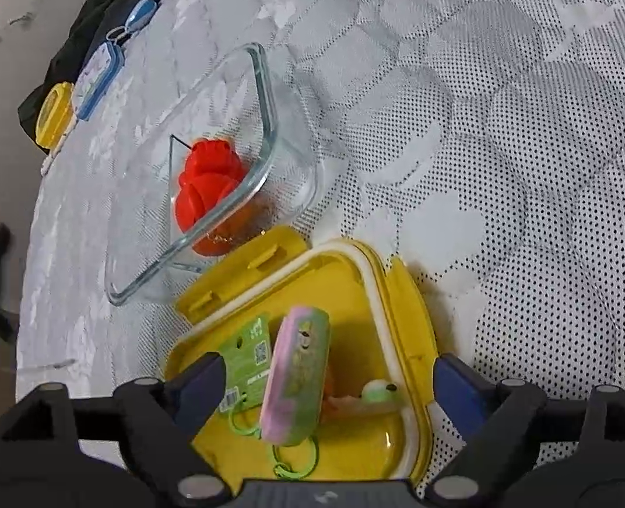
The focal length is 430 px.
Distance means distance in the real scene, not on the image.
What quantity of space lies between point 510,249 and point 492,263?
0.41 inches

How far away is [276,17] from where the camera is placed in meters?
0.373

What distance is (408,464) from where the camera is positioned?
16.4 centimetres

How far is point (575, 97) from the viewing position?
0.545 ft

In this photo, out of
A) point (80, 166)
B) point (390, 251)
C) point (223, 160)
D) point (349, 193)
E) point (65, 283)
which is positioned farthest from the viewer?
point (80, 166)

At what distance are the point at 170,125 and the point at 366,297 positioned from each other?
33.8cm

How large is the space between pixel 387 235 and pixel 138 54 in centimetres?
65.7

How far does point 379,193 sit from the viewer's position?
0.231 metres

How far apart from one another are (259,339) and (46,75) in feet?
3.681

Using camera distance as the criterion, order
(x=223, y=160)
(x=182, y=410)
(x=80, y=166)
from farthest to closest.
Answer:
(x=80, y=166)
(x=223, y=160)
(x=182, y=410)

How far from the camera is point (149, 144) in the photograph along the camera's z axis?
0.465 metres

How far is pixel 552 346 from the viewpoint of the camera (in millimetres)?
146

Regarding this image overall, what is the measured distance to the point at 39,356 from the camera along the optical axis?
531mm

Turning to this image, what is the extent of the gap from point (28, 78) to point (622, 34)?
162.3 centimetres

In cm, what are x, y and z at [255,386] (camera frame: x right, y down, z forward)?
(-3.1, 7.1, 22.6)

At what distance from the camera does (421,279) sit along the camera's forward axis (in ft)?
0.645

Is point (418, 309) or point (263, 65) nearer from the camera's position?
point (418, 309)

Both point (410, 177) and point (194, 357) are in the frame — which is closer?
point (410, 177)

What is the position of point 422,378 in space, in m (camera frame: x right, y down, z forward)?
(0.046, 0.052, 0.172)

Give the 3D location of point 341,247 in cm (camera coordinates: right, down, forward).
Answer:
(1.5, -0.4, 22.6)

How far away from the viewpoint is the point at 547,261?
0.159 meters

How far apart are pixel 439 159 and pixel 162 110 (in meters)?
0.382

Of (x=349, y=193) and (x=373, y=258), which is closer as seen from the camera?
(x=373, y=258)
